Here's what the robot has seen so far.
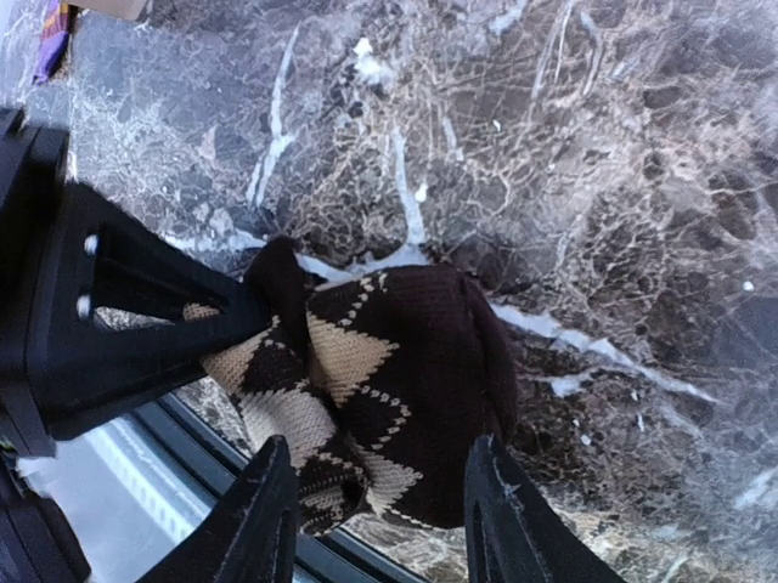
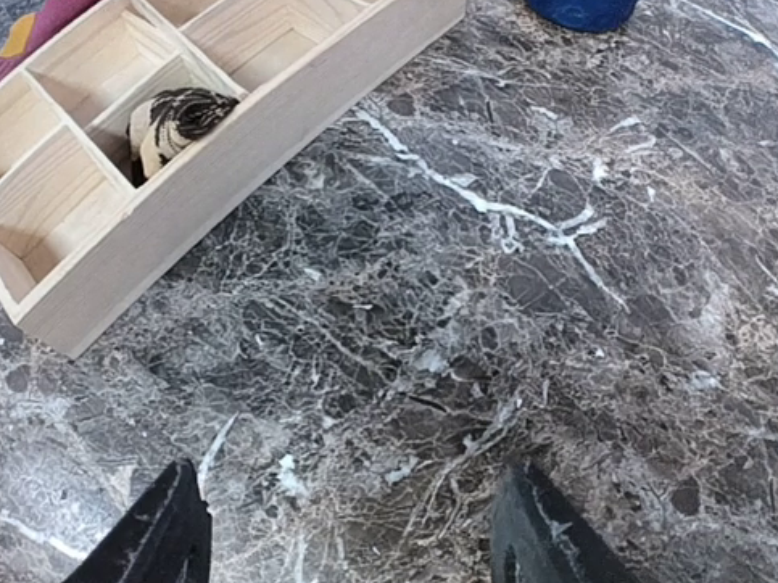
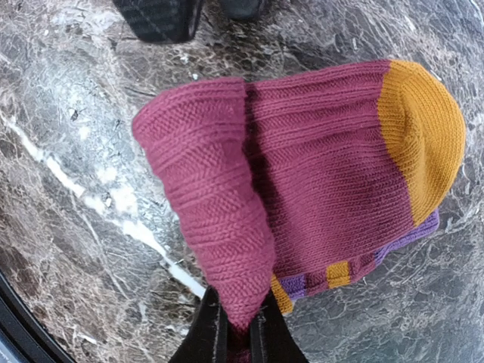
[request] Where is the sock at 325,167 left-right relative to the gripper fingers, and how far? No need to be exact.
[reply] right: 3 cm
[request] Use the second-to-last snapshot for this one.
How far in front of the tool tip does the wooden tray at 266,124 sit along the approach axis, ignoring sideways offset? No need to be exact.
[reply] 20 cm
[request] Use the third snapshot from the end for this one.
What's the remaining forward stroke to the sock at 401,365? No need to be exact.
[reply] 3 cm
